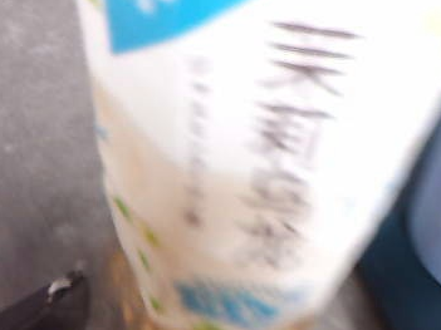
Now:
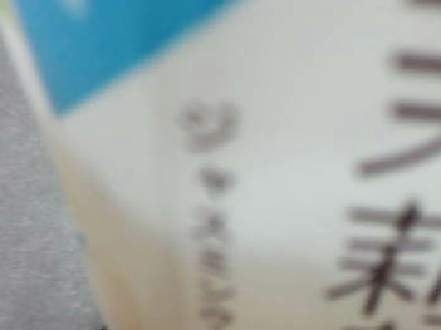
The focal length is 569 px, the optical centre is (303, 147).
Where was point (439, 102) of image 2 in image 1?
moved
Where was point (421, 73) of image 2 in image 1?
moved
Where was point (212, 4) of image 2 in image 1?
moved
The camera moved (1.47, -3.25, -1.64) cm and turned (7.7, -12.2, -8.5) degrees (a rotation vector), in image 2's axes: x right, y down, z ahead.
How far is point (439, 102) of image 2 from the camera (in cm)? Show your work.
Same point in image 1: it moved, so can't triangulate
Depth by eye ≈ 4.5 cm
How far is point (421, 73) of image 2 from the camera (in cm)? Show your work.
Same point in image 1: it moved, so can't triangulate
Depth by eye ≈ 4.4 cm
